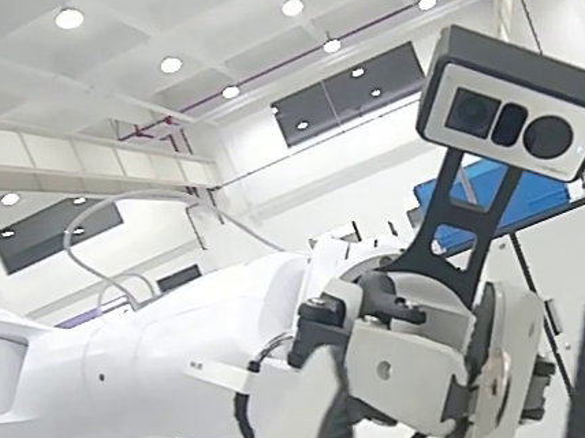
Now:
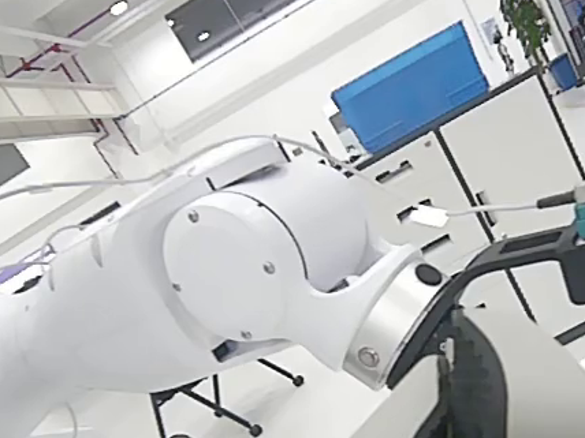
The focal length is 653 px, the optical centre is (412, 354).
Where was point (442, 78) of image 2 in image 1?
[521, 186]
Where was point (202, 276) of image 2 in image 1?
moved
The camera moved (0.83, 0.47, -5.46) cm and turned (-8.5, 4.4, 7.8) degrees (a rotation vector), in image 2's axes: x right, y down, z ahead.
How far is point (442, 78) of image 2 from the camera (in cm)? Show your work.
In image 1: (521, 186)
Lens distortion: small
Corrected for the turn = (521, 186) rotated by (8.5, -4.4, -7.8) degrees = (443, 69)
Shift in y = 69 − 78 = -9 px, too small to triangulate
Estimated depth ≈ 200.8 cm
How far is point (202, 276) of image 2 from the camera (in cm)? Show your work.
In image 1: it moved, so can't triangulate
Estimated depth ≈ 33.3 cm
